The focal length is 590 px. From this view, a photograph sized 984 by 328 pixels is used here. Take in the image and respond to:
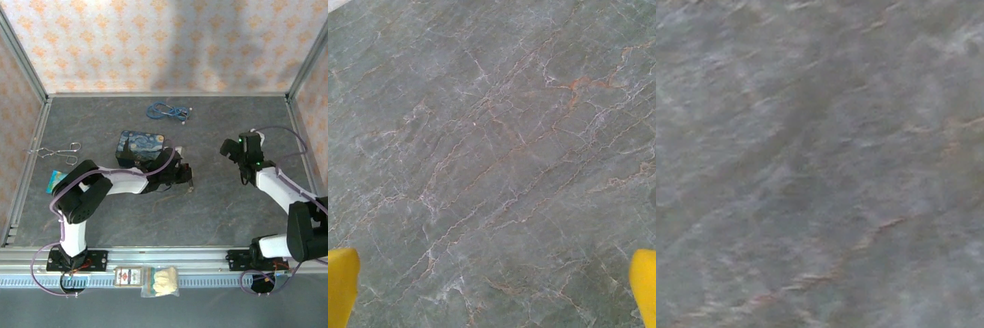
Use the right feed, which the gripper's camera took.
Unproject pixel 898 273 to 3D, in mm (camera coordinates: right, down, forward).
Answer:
(22, 30, 162)

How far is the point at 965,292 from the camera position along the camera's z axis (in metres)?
0.177

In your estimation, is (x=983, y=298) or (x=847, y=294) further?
(x=983, y=298)

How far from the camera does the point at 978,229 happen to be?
18.5 centimetres

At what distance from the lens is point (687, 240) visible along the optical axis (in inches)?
4.99

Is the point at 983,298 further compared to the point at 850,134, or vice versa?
the point at 983,298

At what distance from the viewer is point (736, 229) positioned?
134 mm

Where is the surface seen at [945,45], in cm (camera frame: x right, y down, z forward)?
(4.0, -3.8, 18.9)

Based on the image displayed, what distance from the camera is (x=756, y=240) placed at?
137 mm

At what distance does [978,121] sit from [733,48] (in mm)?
91

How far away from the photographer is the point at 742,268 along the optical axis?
13.3 centimetres

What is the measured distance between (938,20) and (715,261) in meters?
0.108

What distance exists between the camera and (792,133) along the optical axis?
0.484ft

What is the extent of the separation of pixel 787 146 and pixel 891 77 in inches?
1.72

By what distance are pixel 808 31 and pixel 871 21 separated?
0.024 m

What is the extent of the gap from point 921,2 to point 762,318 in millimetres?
109

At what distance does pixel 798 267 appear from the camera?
0.142m

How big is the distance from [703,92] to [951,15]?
0.096 meters

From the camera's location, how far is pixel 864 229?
15.7cm

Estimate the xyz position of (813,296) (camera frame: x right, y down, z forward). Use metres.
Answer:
(-0.002, 0.033, 0.144)
